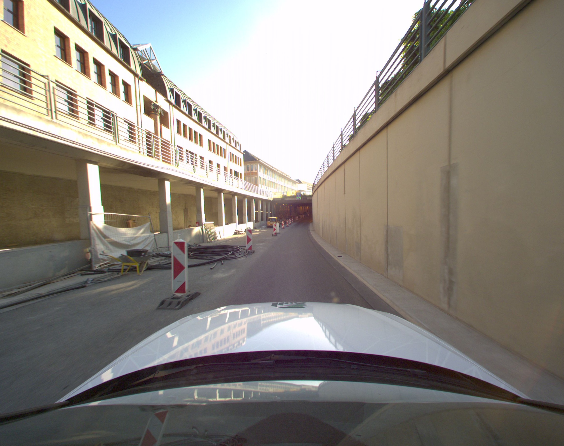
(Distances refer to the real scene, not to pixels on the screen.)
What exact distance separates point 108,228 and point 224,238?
10561 millimetres

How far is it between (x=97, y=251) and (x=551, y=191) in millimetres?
9781

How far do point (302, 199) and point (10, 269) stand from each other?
138 ft

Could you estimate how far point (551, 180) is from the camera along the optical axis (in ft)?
6.29

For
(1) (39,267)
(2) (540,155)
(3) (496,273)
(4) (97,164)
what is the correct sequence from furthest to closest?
1. (4) (97,164)
2. (1) (39,267)
3. (3) (496,273)
4. (2) (540,155)

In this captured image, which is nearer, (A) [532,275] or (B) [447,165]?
(A) [532,275]

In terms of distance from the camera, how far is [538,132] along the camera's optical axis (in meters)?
1.99

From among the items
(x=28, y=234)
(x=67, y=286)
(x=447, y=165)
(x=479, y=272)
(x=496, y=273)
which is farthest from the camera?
(x=28, y=234)

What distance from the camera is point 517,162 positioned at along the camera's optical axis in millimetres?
2192

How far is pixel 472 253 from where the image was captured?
108 inches

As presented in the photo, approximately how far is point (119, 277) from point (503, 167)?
8.29m

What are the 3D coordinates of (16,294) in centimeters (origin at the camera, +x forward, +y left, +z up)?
(448, 572, -152)

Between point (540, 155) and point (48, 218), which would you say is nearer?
point (540, 155)

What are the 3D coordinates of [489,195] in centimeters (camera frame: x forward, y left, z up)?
(250, -241, 30)

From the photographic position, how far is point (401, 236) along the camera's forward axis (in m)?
4.54

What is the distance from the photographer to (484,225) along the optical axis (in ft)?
8.46

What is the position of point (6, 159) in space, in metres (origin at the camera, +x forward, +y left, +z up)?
(6.75, 8.92, 1.97)

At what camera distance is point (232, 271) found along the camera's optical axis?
653 cm

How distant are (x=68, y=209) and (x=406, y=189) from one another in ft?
48.9

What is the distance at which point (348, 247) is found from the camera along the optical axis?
8776 mm

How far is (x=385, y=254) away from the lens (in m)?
5.38

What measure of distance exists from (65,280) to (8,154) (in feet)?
14.1

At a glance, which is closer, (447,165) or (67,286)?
(447,165)
